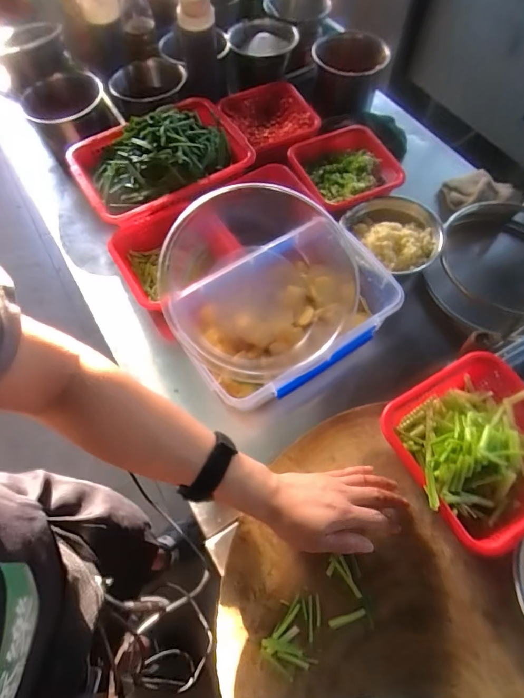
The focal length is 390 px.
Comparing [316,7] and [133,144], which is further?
[316,7]

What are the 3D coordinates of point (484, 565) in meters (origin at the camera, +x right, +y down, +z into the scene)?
(0.251, 0.243, 0.440)

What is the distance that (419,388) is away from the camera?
460 mm

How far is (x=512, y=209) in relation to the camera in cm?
74.4

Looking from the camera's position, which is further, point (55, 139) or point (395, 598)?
point (55, 139)

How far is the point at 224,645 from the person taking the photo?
0.408 metres

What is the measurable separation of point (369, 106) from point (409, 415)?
0.817 metres

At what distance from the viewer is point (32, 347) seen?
0.294 metres

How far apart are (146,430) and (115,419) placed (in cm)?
2.9

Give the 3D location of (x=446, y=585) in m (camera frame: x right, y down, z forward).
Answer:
(0.205, 0.263, 0.435)

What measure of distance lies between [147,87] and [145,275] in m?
0.551

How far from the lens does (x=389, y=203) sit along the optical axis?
0.711 meters

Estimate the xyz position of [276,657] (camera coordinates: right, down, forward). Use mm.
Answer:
(15, 315, 399)

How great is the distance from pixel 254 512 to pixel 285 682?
17.6 centimetres

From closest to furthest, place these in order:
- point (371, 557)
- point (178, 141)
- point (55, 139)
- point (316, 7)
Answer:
1. point (371, 557)
2. point (178, 141)
3. point (55, 139)
4. point (316, 7)

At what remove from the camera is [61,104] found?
2.833 ft

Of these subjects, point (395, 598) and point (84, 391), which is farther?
point (395, 598)

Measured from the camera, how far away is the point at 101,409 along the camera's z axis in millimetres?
331

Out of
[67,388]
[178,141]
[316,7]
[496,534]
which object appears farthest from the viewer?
[316,7]

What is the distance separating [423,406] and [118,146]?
692 mm

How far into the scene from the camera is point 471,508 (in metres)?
0.424

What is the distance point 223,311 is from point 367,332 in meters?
0.218

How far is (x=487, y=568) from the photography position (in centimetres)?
43.9
